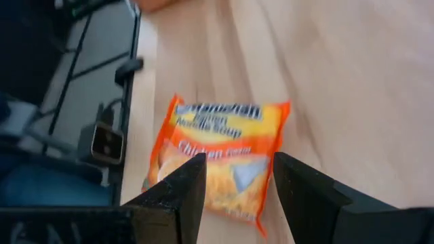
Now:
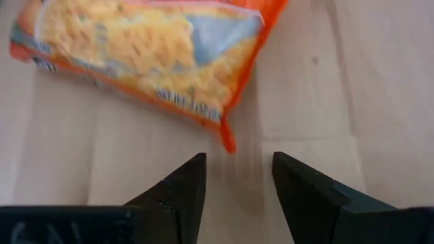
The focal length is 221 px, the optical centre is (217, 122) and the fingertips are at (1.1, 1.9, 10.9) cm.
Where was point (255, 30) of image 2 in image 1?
[265, 165]
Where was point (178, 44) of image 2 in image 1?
[227, 182]
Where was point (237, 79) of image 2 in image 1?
[261, 195]
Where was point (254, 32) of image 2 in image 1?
[265, 166]
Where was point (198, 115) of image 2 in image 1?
[244, 219]
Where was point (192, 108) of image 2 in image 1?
[240, 216]
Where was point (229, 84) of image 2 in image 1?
[257, 199]
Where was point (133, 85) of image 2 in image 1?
[209, 206]
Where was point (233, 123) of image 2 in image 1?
[265, 223]
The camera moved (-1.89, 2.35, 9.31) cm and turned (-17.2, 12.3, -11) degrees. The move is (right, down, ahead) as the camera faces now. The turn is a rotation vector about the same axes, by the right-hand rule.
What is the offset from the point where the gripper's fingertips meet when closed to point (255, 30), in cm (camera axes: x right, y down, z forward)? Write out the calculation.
Same point in image 1: (265, 165)
Lens distortion: small
Corrected for the turn = (265, 165) rotated by (17.2, -12.3, 11) degrees = (214, 102)
Parallax in y = 102 - 30 = 72 px
Pixels from centre = 102 - 122 = -20 px
Depth = (focal length * move down - pixels from centre * move ahead) / parallax = (221 * 2.35 - (-20) * 9.31) / 72 = (519.35 - (-186.2)) / 72 = 705.55 / 72 = 9.8 cm
Right of the camera = (x - centre x) * depth / focal length = (255 - 217) * 9.8 / 221 = 1.7 cm
Down from the camera = (y - centre y) * depth / focal length = (30 - 122) * 9.8 / 221 = -4.1 cm
Offset = (right, down, depth) - fingertips = (1.7, -4.1, 9.8) - (1.1, 1.9, 10.9) = (0.6, -6.0, -1.1) cm
Would the fingertips close on that exact spot? no
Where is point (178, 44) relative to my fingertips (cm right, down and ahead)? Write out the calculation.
Same point in image 1: (227, 182)
Lens distortion: small
Corrected for the turn = (227, 182) rotated by (17.2, -12.3, 11) degrees = (174, 111)
Parallax in y = 111 - 44 = 67 px
Pixels from centre = 111 - 122 = -11 px
Depth = (focal length * move down - pixels from centre * move ahead) / parallax = (221 * 2.35 - (-11) * 9.31) / 67 = (519.35 - (-102.41)) / 67 = 621.76 / 67 = 9.3 cm
Right of the camera = (x - centre x) * depth / focal length = (178 - 217) * 9.3 / 221 = -1.6 cm
Down from the camera = (y - centre y) * depth / focal length = (44 - 122) * 9.3 / 221 = -3.3 cm
Offset = (right, down, depth) - fingertips = (-1.6, -3.3, 9.3) - (1.1, 1.9, 10.9) = (-2.7, -5.2, -1.6) cm
Would the fingertips close on that exact spot? no
